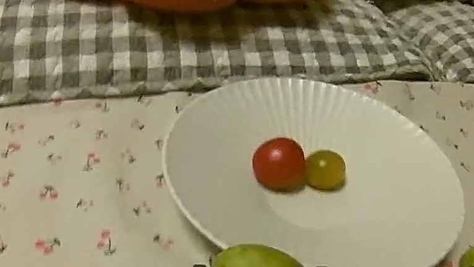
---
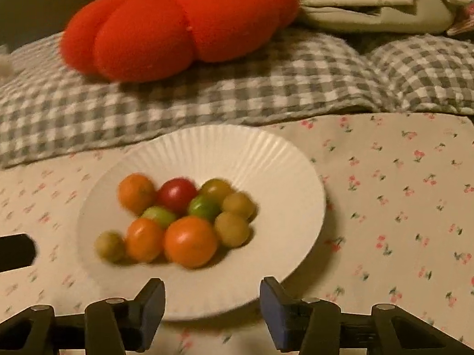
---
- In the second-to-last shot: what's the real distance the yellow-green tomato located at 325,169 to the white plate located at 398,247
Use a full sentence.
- Going straight from the yellow-green tomato located at 325,169 to the white plate located at 398,247 covers 8.3 centimetres.
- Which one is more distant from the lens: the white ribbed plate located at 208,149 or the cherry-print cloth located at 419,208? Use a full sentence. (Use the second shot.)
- Checking the white ribbed plate located at 208,149 against the cherry-print cloth located at 419,208, the farther from the camera turns out to be the white ribbed plate.
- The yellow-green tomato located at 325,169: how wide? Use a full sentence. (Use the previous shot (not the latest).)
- The true width of the yellow-green tomato located at 325,169 is 3.1 centimetres.
